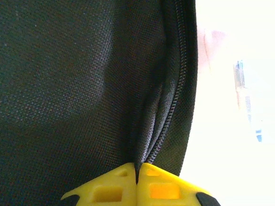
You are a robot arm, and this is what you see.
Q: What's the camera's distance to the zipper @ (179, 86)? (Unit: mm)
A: 124
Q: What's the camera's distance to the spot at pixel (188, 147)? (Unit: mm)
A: 191
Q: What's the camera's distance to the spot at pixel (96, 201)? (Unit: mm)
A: 64
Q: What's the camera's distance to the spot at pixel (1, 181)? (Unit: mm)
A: 81
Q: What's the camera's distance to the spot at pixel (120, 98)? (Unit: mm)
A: 114
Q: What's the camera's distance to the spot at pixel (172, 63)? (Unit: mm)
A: 127
